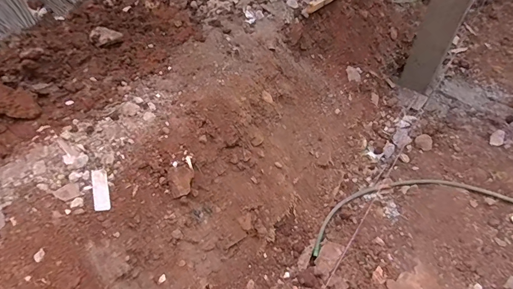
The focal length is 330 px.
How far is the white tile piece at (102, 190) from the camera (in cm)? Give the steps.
Endpoints: (98, 169), (103, 211)
Real size ≈ 13.5 cm
Apparent size = √((103 − 98)² + (211 − 169)²) = 42 px
Distance from the camera = focal length × real size / apparent size = 330 × 13.5 / 42 = 106.1 cm
